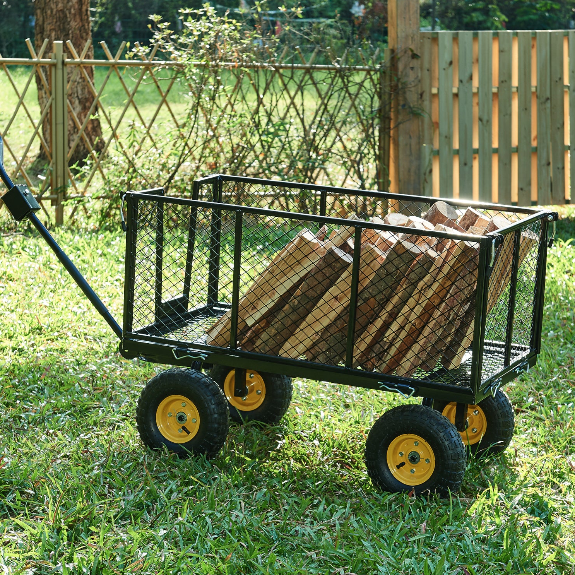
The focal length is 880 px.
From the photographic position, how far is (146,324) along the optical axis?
4.02 m

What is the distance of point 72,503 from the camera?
2874 mm

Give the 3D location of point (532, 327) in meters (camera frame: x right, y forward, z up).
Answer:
(0.92, 3.30, -0.15)

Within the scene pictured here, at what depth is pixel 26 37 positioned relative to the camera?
1979 cm

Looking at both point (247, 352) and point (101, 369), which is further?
point (101, 369)

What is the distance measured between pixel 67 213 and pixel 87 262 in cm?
177

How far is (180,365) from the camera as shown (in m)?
3.25

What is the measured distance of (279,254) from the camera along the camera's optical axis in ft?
10.4

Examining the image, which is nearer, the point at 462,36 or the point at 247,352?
the point at 247,352

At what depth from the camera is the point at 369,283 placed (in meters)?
3.06

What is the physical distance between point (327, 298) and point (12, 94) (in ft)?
41.4

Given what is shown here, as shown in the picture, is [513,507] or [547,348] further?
[547,348]

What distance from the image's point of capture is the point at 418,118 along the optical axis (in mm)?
7150

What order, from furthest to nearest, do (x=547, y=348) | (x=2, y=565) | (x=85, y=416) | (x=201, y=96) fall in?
(x=201, y=96), (x=547, y=348), (x=85, y=416), (x=2, y=565)

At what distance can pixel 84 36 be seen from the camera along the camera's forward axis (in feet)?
30.4

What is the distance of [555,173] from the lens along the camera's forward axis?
7.52m

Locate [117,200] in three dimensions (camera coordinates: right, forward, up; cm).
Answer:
(-136, 701, 70)

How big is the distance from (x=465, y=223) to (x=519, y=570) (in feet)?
4.08

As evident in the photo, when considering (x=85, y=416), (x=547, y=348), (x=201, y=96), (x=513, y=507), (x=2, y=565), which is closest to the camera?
(x=2, y=565)

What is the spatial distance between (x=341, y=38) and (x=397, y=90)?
806 millimetres

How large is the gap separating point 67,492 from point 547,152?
571cm

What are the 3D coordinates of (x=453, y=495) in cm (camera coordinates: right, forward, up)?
(57, 301, -71)

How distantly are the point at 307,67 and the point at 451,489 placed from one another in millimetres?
4789
